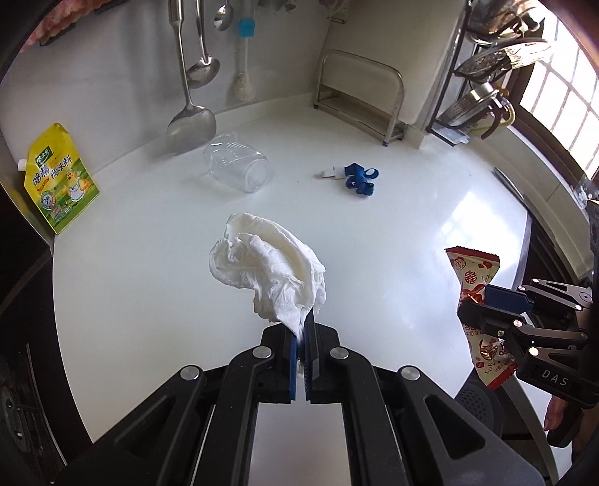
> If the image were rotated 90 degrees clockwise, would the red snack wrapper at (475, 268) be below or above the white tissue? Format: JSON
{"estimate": "below"}
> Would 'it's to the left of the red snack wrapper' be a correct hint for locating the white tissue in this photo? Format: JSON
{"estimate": "yes"}
